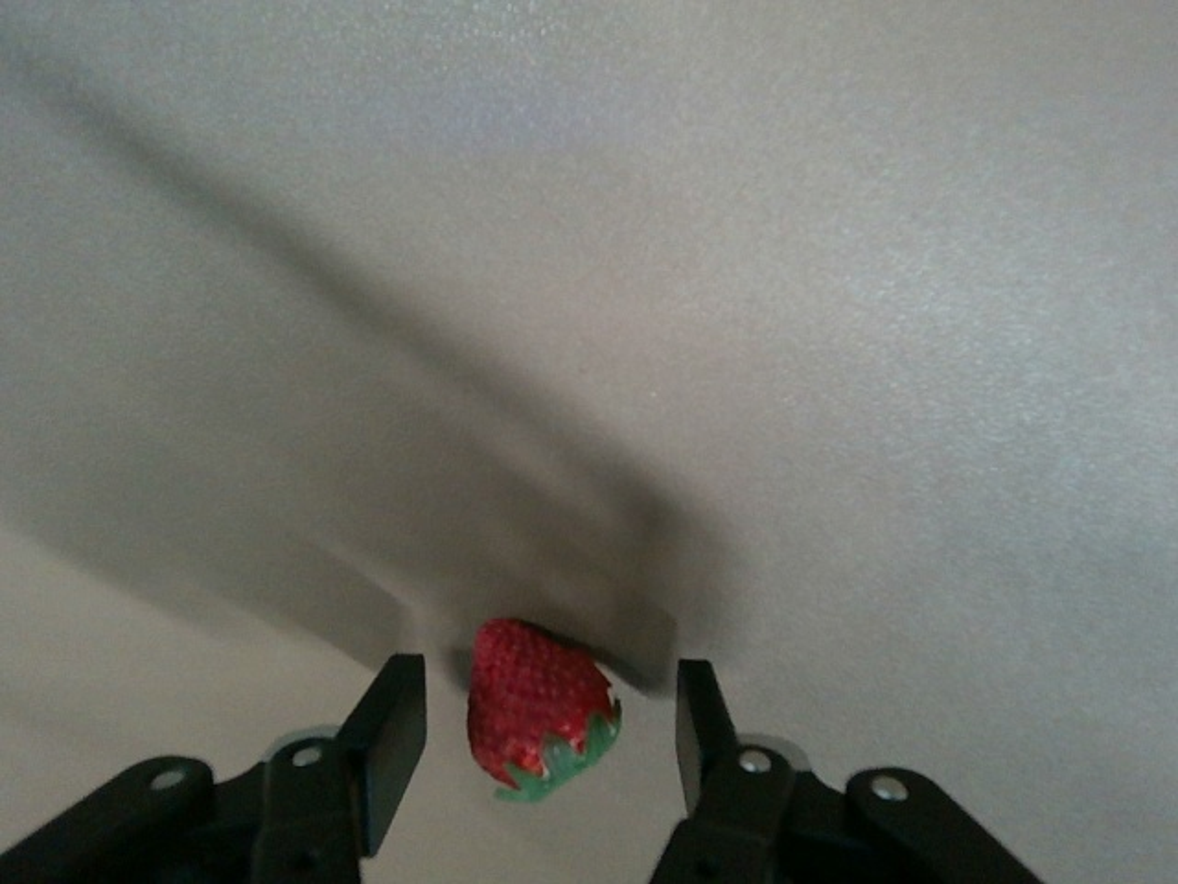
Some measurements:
Please work out how wide the strawberry is. Reply in plain English.
About 0.033 meters across.
Along the viewing direction, how far away is the strawberry? Reply in plain English.
About 0.145 meters.
